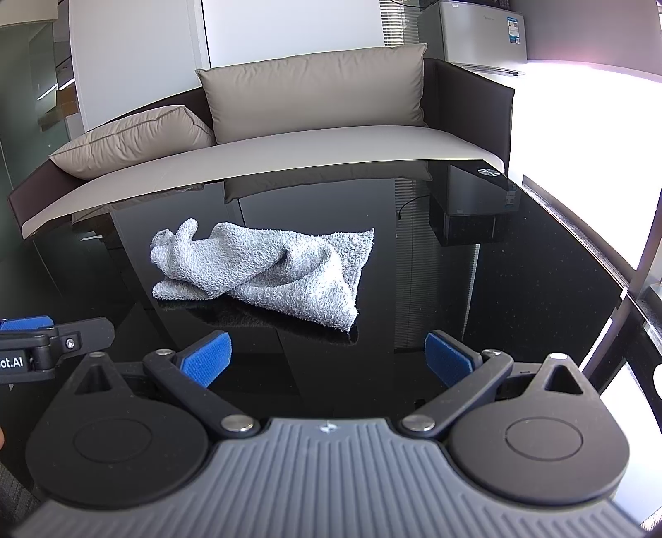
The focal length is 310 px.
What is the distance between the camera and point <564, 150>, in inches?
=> 42.1 inches
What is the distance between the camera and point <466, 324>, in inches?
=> 7.9 inches
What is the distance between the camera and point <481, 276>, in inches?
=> 9.5 inches
